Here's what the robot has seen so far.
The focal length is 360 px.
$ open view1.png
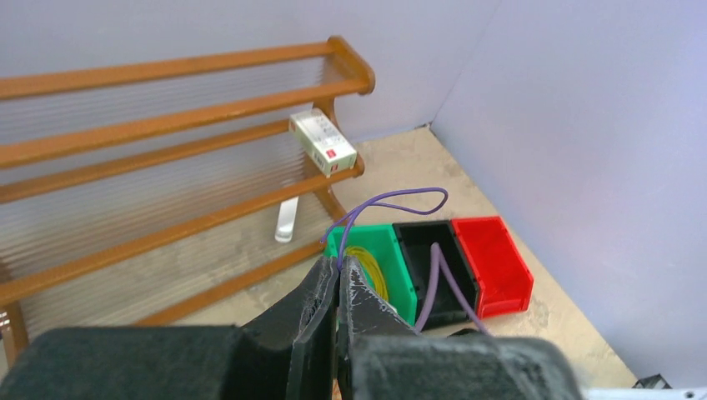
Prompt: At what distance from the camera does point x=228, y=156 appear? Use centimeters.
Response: 57.9 centimeters

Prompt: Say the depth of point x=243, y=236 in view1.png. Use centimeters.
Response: 62.6 centimeters

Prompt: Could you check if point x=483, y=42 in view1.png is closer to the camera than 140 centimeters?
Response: yes

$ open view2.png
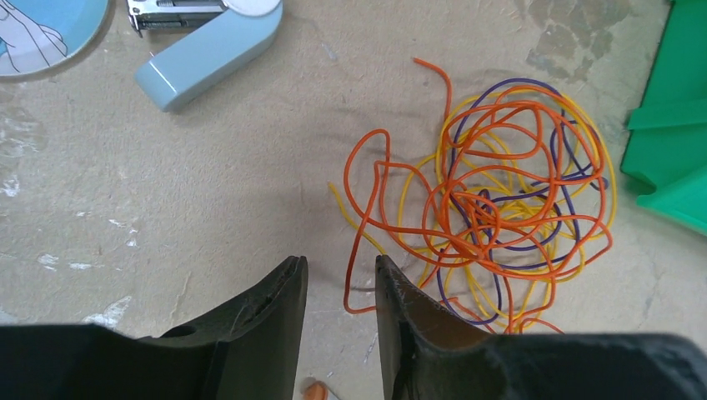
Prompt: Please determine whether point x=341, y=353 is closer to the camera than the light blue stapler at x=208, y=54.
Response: no

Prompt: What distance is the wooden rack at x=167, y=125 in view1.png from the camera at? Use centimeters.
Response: 35.3 centimeters

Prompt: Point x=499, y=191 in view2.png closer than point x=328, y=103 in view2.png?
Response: no

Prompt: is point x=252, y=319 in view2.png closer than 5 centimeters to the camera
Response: no

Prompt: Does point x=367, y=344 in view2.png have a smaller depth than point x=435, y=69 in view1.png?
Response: yes

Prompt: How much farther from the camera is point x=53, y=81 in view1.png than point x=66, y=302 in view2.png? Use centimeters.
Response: 20.3 centimeters

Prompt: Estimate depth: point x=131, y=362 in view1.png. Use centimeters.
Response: 3.1 centimeters

